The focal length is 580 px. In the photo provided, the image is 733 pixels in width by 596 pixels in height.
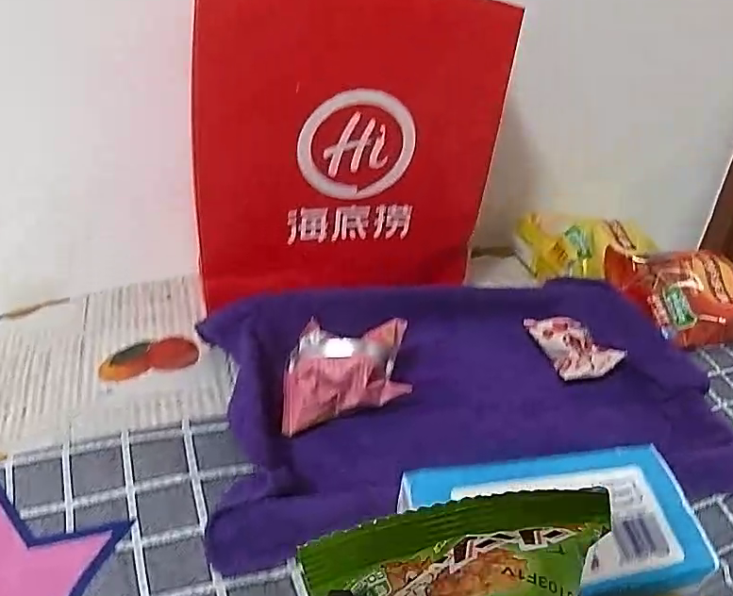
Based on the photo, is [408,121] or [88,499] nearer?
[88,499]

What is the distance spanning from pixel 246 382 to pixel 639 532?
0.250 m

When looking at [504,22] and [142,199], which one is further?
[142,199]

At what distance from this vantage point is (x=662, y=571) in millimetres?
232

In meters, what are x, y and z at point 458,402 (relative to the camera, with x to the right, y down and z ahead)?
(0.066, 0.074, 0.404)

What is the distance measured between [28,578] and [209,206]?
268mm

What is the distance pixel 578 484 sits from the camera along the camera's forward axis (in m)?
0.274

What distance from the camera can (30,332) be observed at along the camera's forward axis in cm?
45.9

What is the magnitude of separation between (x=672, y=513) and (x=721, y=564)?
90 mm

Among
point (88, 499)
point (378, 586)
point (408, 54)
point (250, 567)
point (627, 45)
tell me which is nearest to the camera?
point (378, 586)

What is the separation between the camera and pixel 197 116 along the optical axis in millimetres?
363

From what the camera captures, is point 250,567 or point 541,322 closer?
point 250,567

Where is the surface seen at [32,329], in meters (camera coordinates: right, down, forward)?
(-0.300, 0.008, 0.462)

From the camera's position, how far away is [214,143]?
37.8 cm

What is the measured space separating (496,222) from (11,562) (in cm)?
55.9

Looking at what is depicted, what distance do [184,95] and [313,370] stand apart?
27.3cm

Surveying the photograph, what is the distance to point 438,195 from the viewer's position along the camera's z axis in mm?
451

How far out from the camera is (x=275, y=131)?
38.5 cm

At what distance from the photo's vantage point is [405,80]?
0.388 metres

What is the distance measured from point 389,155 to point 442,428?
0.200 m

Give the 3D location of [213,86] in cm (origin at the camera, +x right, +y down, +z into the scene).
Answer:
(-10.0, -14.2, 35.3)

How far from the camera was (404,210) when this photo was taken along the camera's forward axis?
448 millimetres

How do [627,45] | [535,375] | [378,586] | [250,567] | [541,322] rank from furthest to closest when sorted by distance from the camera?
[627,45] → [541,322] → [535,375] → [250,567] → [378,586]
